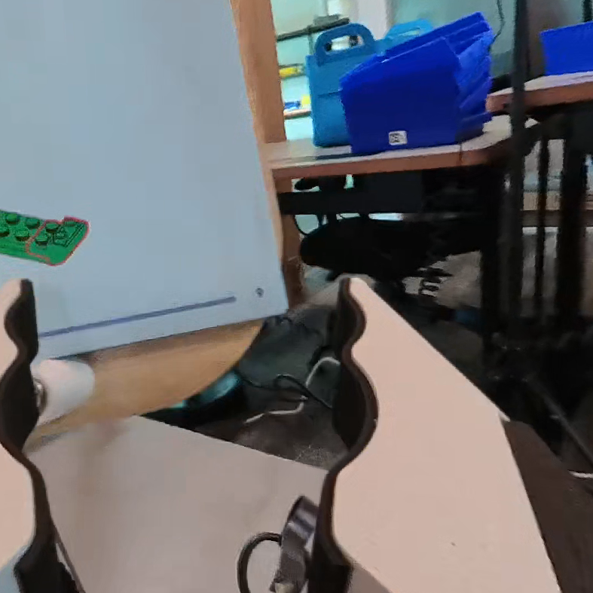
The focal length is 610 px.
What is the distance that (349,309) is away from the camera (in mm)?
124

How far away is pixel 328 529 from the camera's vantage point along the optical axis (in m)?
0.074

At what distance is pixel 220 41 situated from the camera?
16.8cm

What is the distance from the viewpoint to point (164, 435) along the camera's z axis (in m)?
0.439

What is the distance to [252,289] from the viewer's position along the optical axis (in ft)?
0.550
